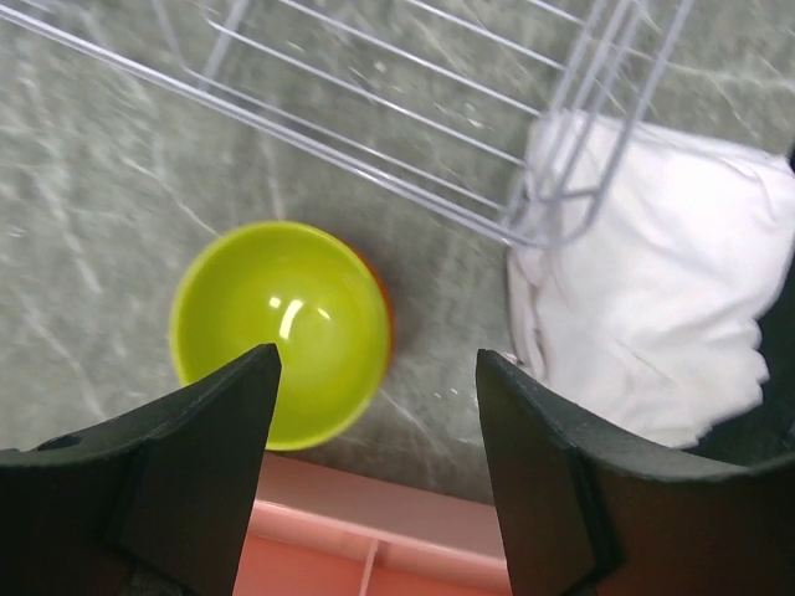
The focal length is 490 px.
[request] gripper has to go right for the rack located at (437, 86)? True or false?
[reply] true
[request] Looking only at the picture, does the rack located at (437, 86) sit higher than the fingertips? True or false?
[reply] true
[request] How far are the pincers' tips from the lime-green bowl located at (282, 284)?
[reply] approx. 13.9 centimeters
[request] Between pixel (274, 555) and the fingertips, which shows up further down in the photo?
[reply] pixel (274, 555)
